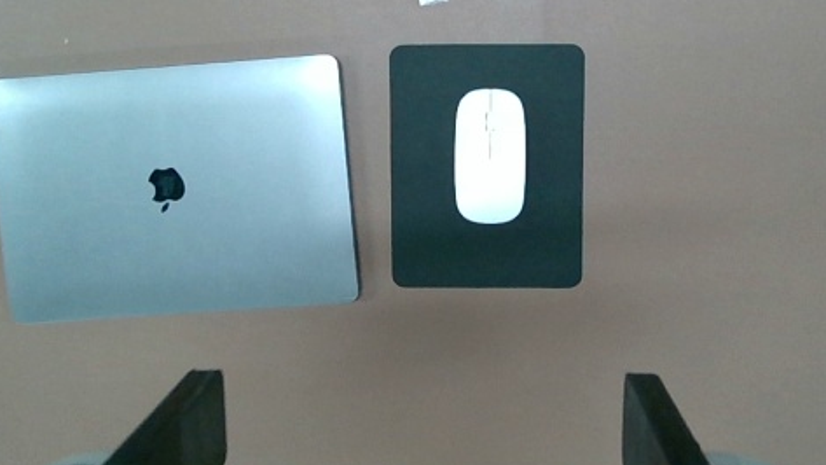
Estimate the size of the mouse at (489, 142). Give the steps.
Physical span ~ 11.3 cm
Endpoints: (489, 88), (489, 222)
Span in pixels = 222 - 88 = 134 px
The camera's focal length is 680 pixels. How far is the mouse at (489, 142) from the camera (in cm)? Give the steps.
Distance = focal length * physical span / span in pixels = 680 * 11.3 / 134 = 57.3 cm
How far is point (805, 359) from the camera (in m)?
0.581
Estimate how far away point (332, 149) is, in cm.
56.1
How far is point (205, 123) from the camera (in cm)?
56.1
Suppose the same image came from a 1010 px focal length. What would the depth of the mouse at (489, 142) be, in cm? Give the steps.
Distance = focal length * physical span / span in pixels = 1010 * 11.3 / 134 = 85.2 cm
